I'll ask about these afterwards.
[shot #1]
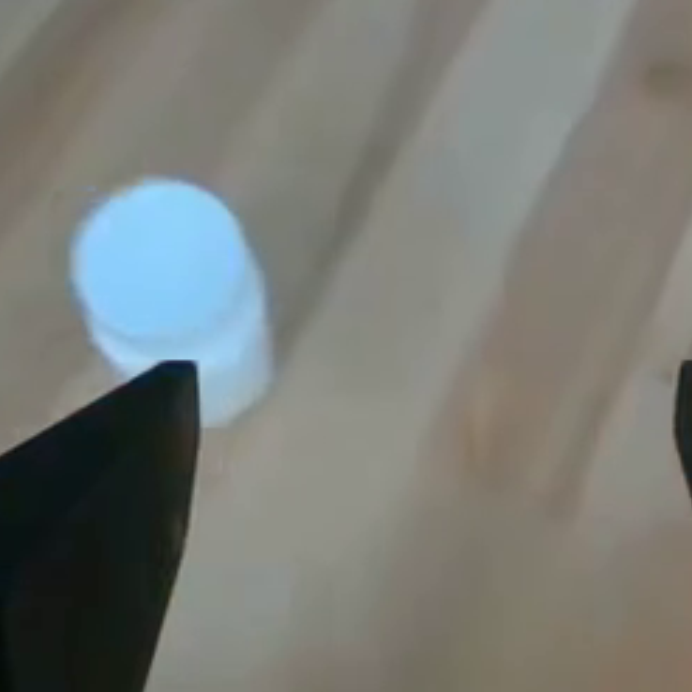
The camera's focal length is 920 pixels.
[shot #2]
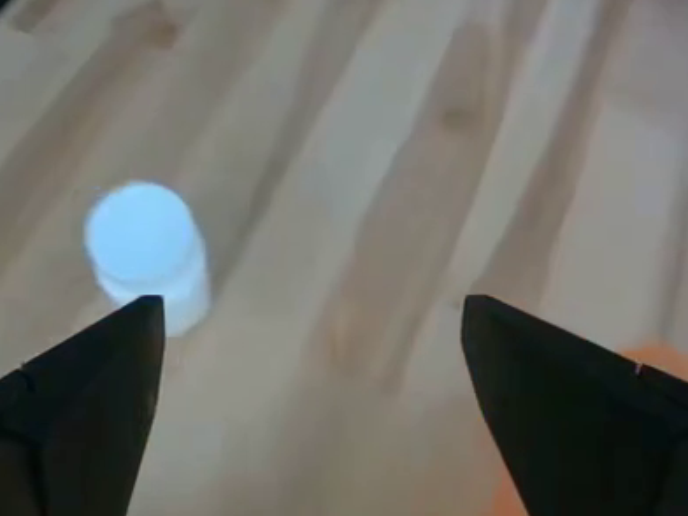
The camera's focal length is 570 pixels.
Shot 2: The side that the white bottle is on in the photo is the left.
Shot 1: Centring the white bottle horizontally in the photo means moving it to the right.
